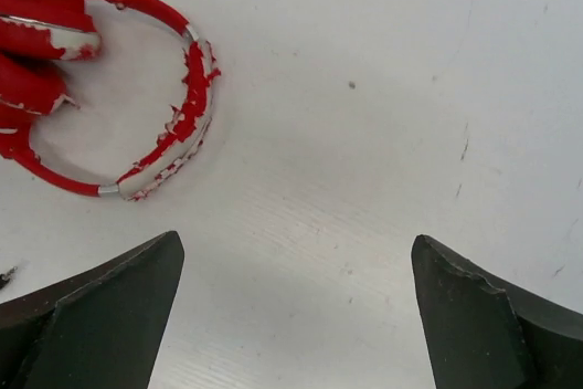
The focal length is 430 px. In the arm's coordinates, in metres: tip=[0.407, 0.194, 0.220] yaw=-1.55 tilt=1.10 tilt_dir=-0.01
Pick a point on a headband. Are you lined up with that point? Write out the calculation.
Headband: at (176, 130)
Spot straight below the gripper: (290, 271)
Gap right in the picture ≈ -0.089 m
Gap up in the picture ≈ 0.104 m
Picture right, in the arm's axes = (cos(yaw), sin(yaw)) = (cos(-1.55), sin(-1.55)) = (0.021, -1.000)
Picture up, in the arm's axes = (-sin(yaw), cos(yaw)) = (1.000, 0.021)
Move = gap right · picture right + gap up · picture up = -0.089 · (0.021, -1.000) + 0.104 · (1.000, 0.021) = (0.102, 0.091) m
Target = tip + move = (0.407, 0.194) + (0.102, 0.091) = (0.509, 0.285) m
Length of the move = √(0.102² + 0.091²) = 0.137 m
Lined up (within 0.02 m)? 0.137 ≥ 0.02, so no
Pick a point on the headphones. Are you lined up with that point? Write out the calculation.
Headphones: at (27, 48)
Spot straight below the gripper: (290, 271)
Gap right in the picture ≈ -0.186 m
Gap up in the picture ≈ 0.148 m
Picture right, in the arm's axes = (cos(yaw), sin(yaw)) = (cos(-1.55), sin(-1.55)) = (0.021, -1.000)
Picture up, in the arm's axes = (-sin(yaw), cos(yaw)) = (1.000, 0.021)
Move = gap right · picture right + gap up · picture up = -0.186 · (0.021, -1.000) + 0.148 · (1.000, 0.021) = (0.144, 0.189) m
Target = tip + move = (0.407, 0.194) + (0.144, 0.189) = (0.551, 0.383) m
Length of the move = √(0.144² + 0.189²) = 0.238 m
Lined up (within 0.02 m)? 0.238 ≥ 0.02, so no
